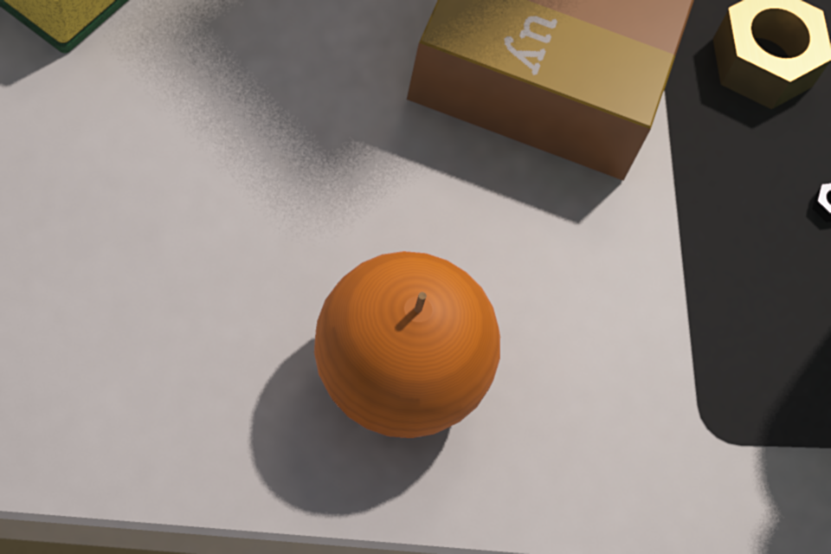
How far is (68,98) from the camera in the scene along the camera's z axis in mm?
511

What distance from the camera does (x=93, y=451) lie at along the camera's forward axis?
45.5 centimetres

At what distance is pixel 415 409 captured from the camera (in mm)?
431

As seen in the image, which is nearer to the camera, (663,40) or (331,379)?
(331,379)

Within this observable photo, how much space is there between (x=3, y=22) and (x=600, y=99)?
0.225 meters

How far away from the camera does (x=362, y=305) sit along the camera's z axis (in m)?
0.432

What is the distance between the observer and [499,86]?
1.639 ft

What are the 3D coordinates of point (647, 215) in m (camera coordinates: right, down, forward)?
(0.087, -0.023, 0.520)

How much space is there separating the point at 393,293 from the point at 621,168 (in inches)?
5.05

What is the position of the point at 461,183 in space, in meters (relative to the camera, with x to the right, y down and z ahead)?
(0.017, -0.035, 0.516)

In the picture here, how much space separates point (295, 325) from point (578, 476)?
11.1 centimetres

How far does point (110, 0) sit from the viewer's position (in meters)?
0.519

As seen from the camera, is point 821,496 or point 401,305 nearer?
point 401,305

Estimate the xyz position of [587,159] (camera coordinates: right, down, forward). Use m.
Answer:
(0.065, -0.044, 0.520)

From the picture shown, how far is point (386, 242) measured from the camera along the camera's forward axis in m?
0.501

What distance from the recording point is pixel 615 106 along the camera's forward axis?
492mm

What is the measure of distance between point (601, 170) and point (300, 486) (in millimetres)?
167

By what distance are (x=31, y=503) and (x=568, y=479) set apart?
0.178 meters

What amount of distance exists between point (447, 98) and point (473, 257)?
0.204 feet

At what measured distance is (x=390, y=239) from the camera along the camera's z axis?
1.648 ft
